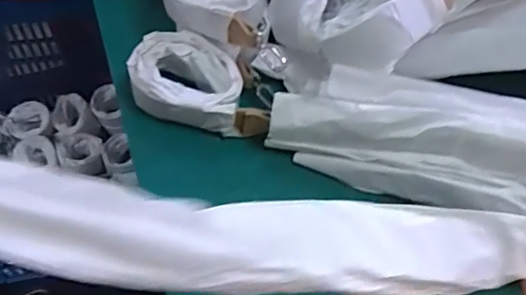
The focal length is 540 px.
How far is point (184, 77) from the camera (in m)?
0.484
